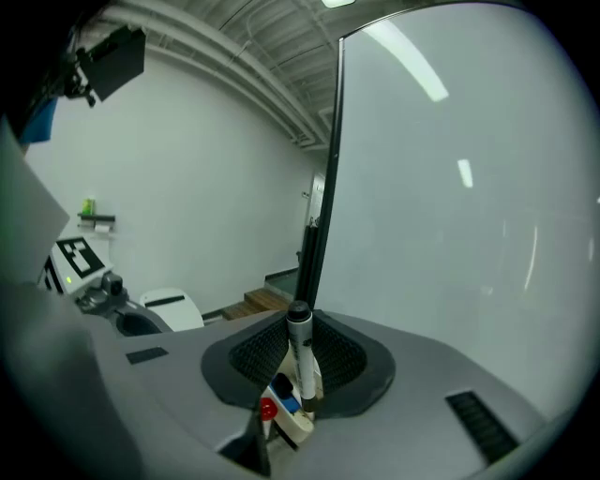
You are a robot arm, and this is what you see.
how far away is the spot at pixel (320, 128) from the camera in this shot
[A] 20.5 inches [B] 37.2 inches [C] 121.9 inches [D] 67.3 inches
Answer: [D]
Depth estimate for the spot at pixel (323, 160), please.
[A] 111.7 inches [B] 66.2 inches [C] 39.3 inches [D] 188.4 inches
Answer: [A]
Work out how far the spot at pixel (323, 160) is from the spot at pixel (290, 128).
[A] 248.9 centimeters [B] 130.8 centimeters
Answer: [B]
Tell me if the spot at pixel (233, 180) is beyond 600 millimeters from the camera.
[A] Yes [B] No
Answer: [A]
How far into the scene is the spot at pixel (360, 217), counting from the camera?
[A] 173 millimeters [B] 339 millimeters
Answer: [A]
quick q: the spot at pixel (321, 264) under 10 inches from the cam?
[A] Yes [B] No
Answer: [A]
